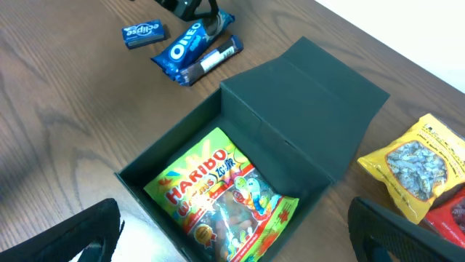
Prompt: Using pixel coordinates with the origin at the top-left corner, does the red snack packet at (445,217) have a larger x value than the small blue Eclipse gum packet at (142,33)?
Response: Yes

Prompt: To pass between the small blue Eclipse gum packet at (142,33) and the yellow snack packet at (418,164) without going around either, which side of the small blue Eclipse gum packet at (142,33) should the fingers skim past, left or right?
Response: Right

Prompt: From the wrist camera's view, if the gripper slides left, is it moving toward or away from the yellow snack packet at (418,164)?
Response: Away from

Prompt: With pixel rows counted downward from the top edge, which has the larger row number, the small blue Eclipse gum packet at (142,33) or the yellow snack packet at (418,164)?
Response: The yellow snack packet

